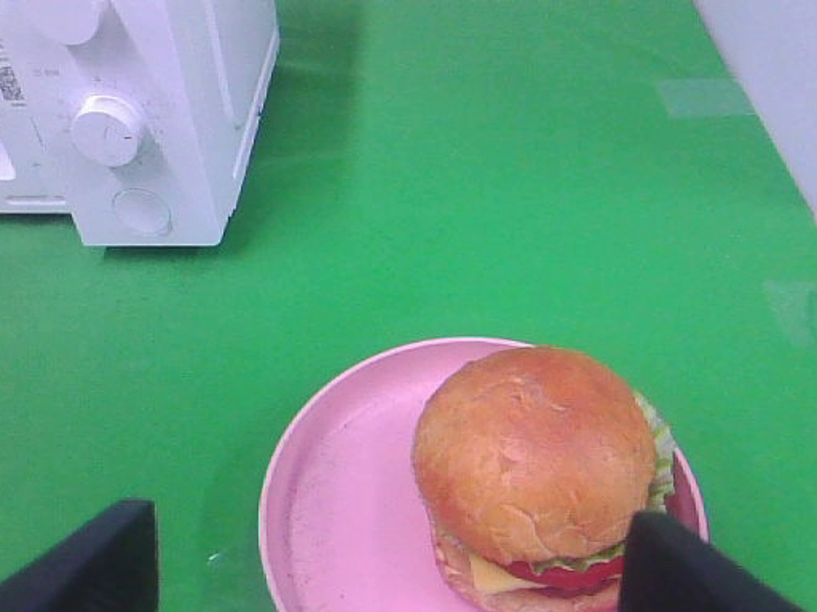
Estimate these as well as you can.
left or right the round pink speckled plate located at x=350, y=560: left
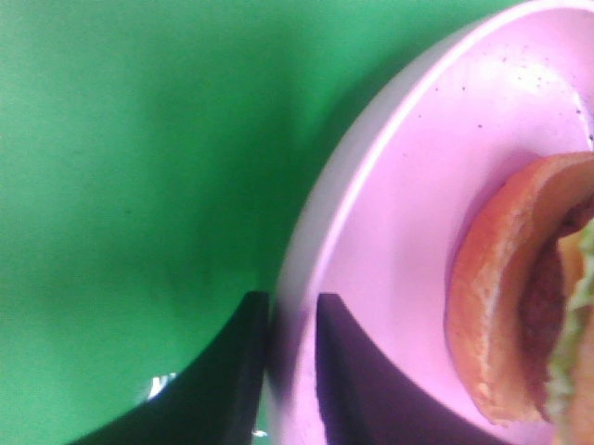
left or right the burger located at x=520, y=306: right
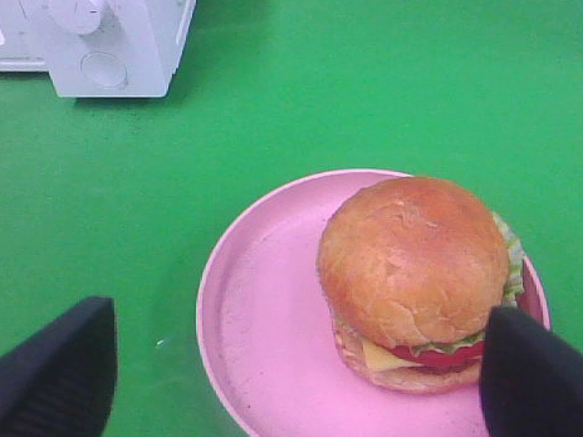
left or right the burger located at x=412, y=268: right
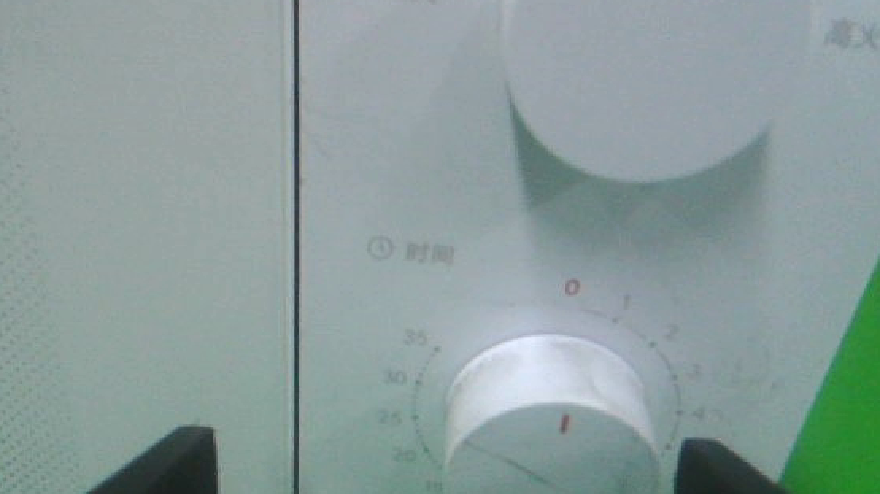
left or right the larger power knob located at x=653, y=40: right
